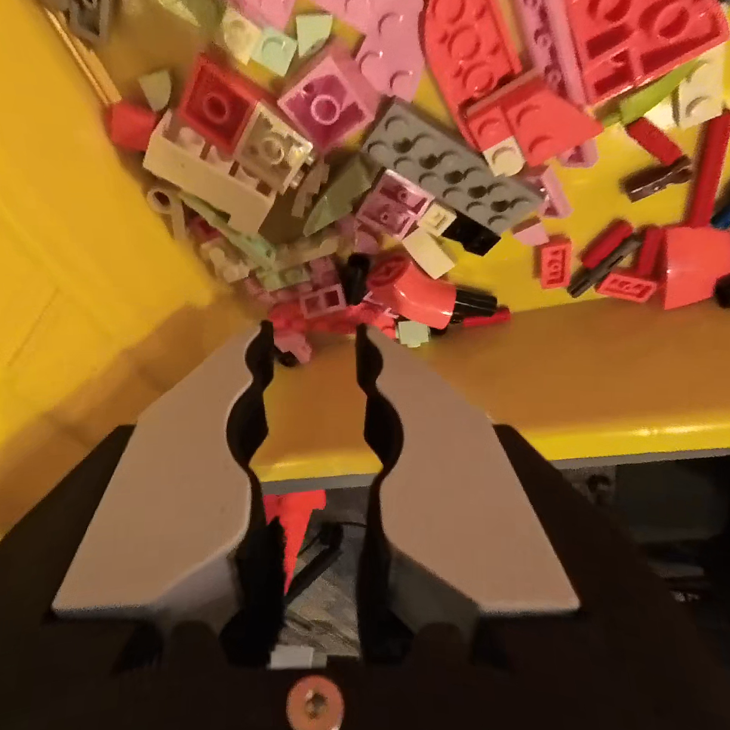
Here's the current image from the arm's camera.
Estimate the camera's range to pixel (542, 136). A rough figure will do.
roughly 111 millimetres
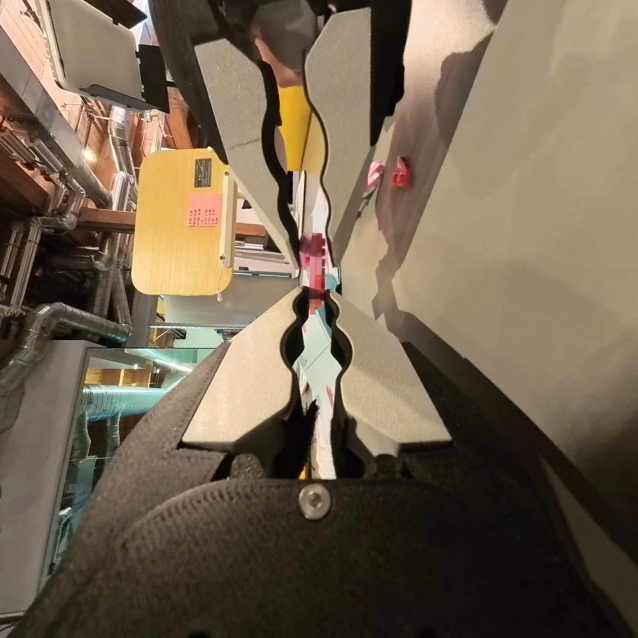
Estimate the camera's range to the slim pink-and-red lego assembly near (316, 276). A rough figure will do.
roughly 147 millimetres
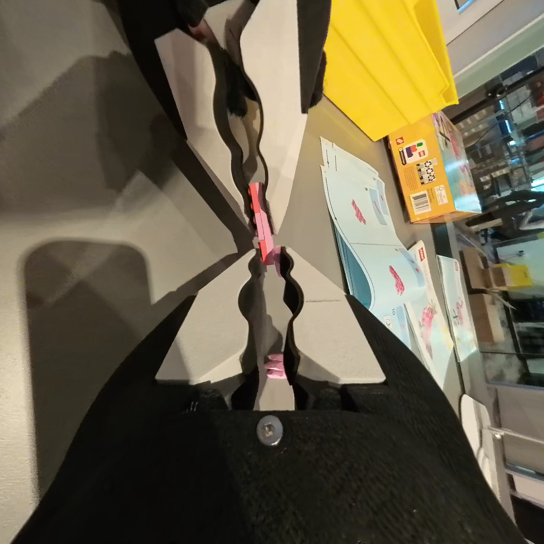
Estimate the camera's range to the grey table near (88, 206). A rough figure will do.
roughly 115 millimetres
